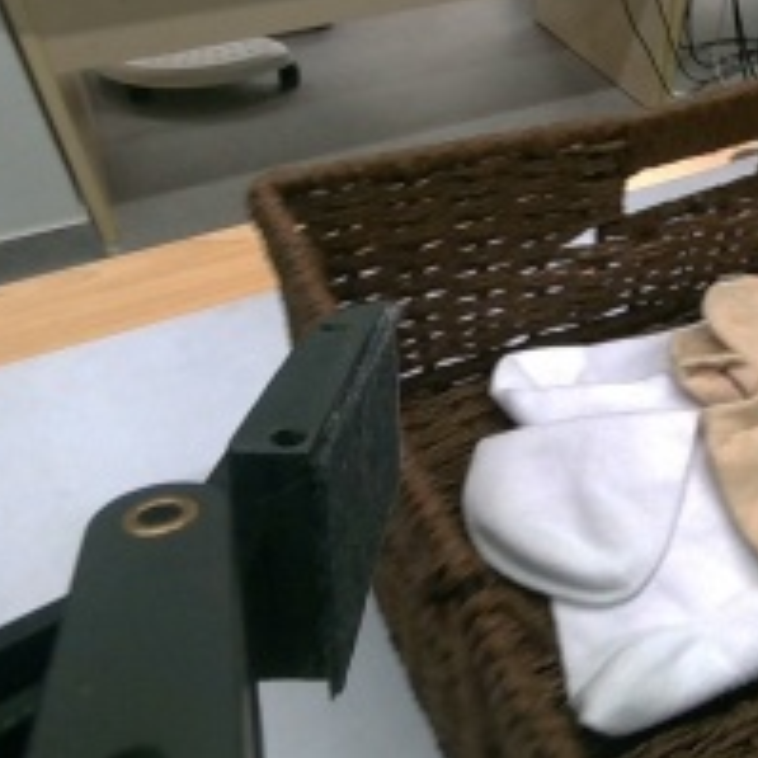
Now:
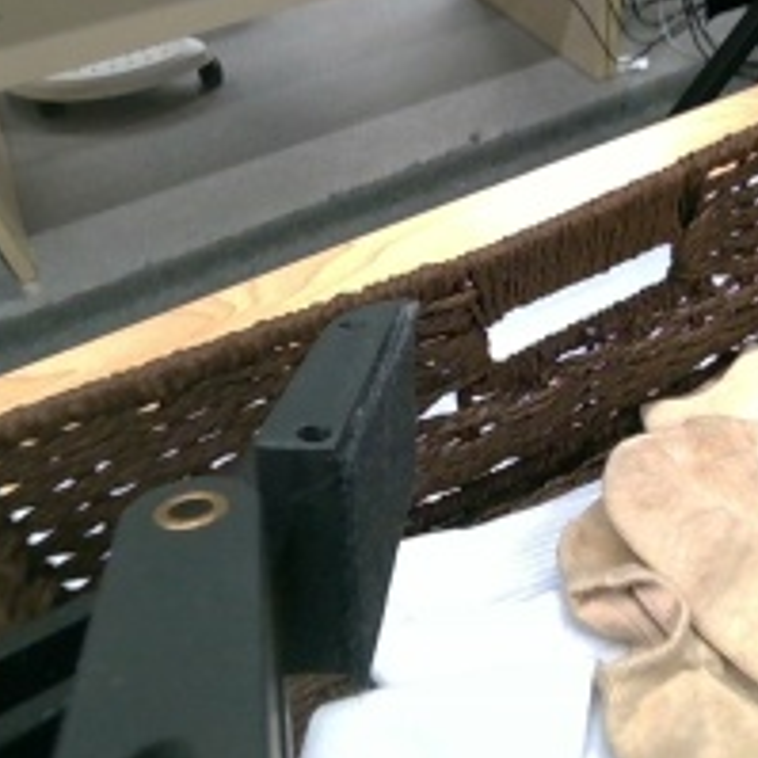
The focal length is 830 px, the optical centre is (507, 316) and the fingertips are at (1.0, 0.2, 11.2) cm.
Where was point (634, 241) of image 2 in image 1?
[739, 130]
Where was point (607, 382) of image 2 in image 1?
[702, 251]
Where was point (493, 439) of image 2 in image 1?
[617, 275]
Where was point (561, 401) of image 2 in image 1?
[670, 256]
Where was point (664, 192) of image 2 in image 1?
out of view
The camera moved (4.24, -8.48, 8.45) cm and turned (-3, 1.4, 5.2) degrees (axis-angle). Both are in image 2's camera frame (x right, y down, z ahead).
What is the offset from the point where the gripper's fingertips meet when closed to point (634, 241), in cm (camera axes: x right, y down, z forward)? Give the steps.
Match in image 1: (739, 130)
Lens distortion: small
With the camera's turn undone = (739, 130) rotated by (3, -1.4, -5.2) degrees = (700, 66)
Shift in y = 66 − 241 = -175 px
Pixels from centre = 66 − 316 = -250 px
Depth = (focal length × move down − pixels from centre × move ahead) ÷ shift = (830 × (-8.48) − (-250) × 8.45) ÷ (-175) = (-7038.4 − (-2112.5)) ÷ (-175) = -4925.9 ÷ (-175) = 28.1 cm
Right of the camera = (x − centre x) × depth ÷ focal length = (634 − 507) × 28.1 ÷ 830 = 4.3 cm
Down from the camera = (y − centre y) × depth ÷ focal length = (241 − 316) × 28.1 ÷ 830 = -2.5 cm
From the fingertips = (right, down, depth) − fingertips = (4.3, -2.5, 28.1) − (1.0, 0.2, 11.2) = (3.3, -2.7, 16.9) cm
Between the fingers? no
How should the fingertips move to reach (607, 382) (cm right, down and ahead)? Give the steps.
Match in image 1: (702, 251)
Lens distortion: small
With the camera's turn undone = (702, 251) rotated by (3, -1.4, -5.2) degrees = (673, 191)
Shift in y = 191 − 382 = -191 px
Pixels from centre = 191 − 316 = -125 px
Depth = (focal length × move down − pixels from centre × move ahead) ÷ shift = (830 × (-8.48) − (-125) × 8.45) ÷ (-191) = (-7038.4 − (-1056.25)) ÷ (-191) = -5982.15 ÷ (-191) = 31.3 cm
Right of the camera = (x − centre x) × depth ÷ focal length = (607 − 507) × 31.3 ÷ 830 = 3.8 cm
Down from the camera = (y − centre y) × depth ÷ focal length = (382 − 316) × 31.3 ÷ 830 = 2.5 cm
From the fingertips = (right, down, depth) − fingertips = (3.8, 2.5, 31.3) − (1.0, 0.2, 11.2) = (2.8, 2.3, 20.1) cm
Between the fingers? no
